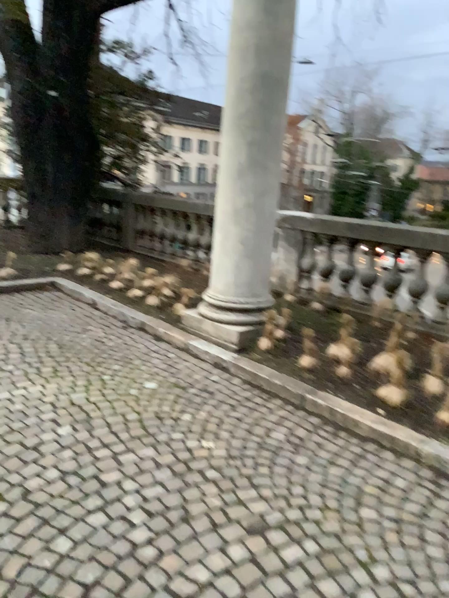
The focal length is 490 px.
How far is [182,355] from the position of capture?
13.5 feet

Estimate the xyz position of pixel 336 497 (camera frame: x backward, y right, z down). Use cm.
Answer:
(-244, 56, 101)

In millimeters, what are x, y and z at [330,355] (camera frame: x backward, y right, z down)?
(-3682, 791, 467)

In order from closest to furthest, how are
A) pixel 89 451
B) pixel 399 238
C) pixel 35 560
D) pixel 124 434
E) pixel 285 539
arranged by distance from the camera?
pixel 35 560, pixel 285 539, pixel 89 451, pixel 124 434, pixel 399 238

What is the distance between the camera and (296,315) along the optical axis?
4574mm

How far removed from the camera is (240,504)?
7.53ft

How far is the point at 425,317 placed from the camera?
4.52 metres

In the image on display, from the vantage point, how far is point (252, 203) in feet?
13.0

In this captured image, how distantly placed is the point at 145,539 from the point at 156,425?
37.0 inches

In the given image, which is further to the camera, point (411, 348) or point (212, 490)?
point (411, 348)

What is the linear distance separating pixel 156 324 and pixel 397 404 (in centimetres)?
210

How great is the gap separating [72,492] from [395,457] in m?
1.77

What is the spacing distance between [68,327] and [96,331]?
0.84 ft

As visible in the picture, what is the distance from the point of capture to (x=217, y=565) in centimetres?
189

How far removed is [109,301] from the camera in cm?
486

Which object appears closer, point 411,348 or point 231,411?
point 231,411

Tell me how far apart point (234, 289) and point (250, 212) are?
0.67 meters

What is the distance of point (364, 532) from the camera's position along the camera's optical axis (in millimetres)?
2188

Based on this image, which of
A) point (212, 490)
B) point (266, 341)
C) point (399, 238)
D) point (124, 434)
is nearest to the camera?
point (212, 490)

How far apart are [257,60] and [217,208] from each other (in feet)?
3.82

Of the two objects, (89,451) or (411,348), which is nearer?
(89,451)

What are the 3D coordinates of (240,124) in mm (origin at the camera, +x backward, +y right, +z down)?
(-3869, 135, -1321)

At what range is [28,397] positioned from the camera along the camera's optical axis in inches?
122
